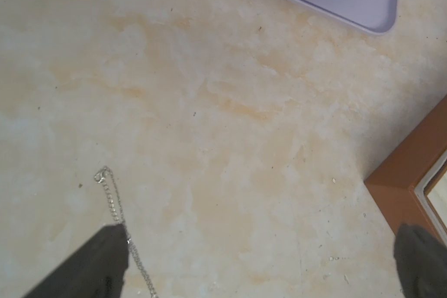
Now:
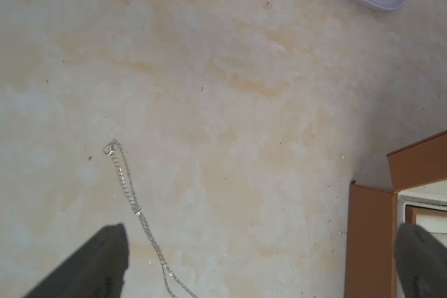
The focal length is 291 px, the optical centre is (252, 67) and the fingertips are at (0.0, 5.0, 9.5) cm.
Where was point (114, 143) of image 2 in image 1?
[105, 170]
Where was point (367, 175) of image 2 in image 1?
[358, 198]
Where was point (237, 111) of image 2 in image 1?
[229, 135]
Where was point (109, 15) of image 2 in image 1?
[103, 41]
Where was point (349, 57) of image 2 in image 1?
[340, 80]
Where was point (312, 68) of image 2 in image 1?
[303, 91]
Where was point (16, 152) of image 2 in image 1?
[5, 180]
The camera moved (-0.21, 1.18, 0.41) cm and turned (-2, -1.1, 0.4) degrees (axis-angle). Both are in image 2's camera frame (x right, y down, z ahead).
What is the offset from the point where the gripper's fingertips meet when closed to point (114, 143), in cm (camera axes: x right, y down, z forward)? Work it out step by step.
Same point in image 1: (105, 170)
Lens distortion: small, but non-square pixels can throw off triangulation
Estimated depth ≈ 22.1 cm
Right of the camera ≈ -10.5 cm
Down from the camera ≈ 5.4 cm
Offset = (right, down, depth) - fingertips = (-10.5, 5.4, 22.1) - (0.0, 5.0, 9.5) = (-10.5, 0.4, 12.6) cm
Is that point where the fingertips would close? no
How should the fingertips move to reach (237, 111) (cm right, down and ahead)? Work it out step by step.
Same point in image 1: (229, 135)
Lens distortion: small
Without the rotation = (229, 135) rotated by (2, 1.1, -0.4) degrees = (235, 124)
Shift in y = 124 - 111 = 13 px
Pixels from centre = 124 - 67 = 57 px
Depth = (focal length × move down - pixels from centre × move ahead) / shift = (291 × 1.18 - 57 × 0.41) / 13 = (343.38 - 23.37) / 13 = 320.01 / 13 = 24.6 cm
Right of the camera ≈ -1.2 cm
Down from the camera ≈ 3.4 cm
Offset = (right, down, depth) - fingertips = (-1.2, 3.4, 24.6) - (0.0, 5.0, 9.5) = (-1.2, -1.6, 15.1) cm
Is that point where the fingertips would close? no
